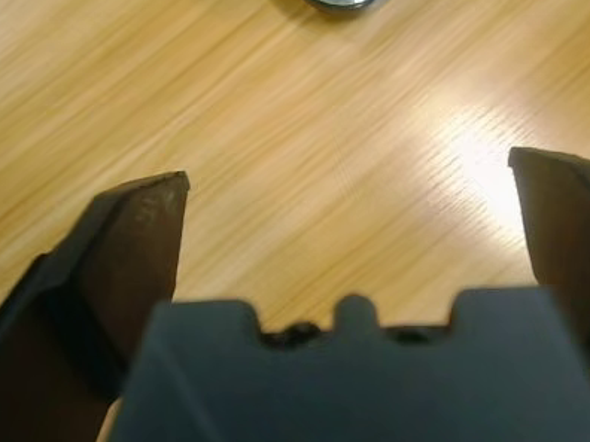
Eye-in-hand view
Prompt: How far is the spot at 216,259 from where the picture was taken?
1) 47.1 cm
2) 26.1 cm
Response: 2)

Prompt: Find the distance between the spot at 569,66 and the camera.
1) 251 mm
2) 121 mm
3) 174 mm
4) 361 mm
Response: 1)

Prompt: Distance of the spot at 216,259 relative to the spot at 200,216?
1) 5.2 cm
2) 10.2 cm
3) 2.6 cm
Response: 3)

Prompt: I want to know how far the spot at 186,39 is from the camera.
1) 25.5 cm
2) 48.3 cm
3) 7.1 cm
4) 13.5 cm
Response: 1)

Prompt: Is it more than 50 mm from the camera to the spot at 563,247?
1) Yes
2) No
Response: 1)

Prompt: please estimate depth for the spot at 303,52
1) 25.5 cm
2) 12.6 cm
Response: 1)

